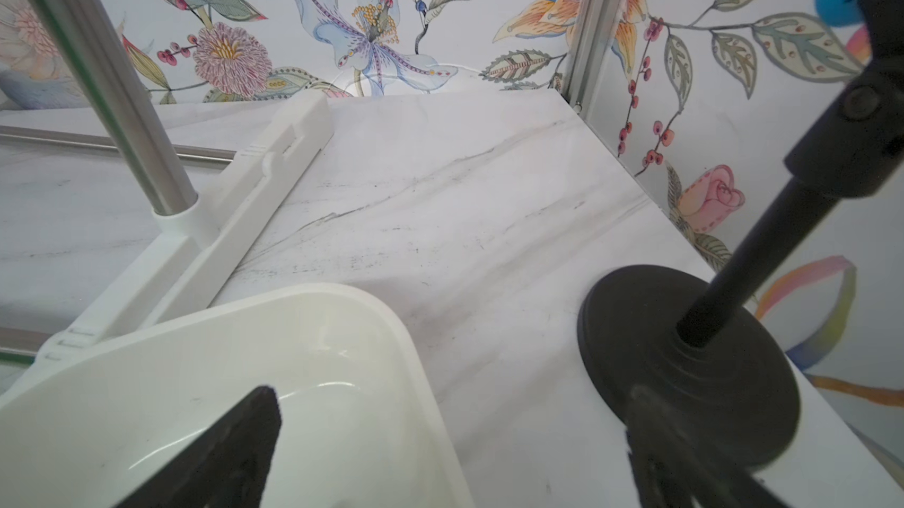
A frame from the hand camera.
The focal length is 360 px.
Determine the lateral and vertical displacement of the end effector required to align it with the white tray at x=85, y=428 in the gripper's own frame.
Left: 146 mm; down: 50 mm.
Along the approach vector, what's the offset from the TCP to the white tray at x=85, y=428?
About 26 mm.
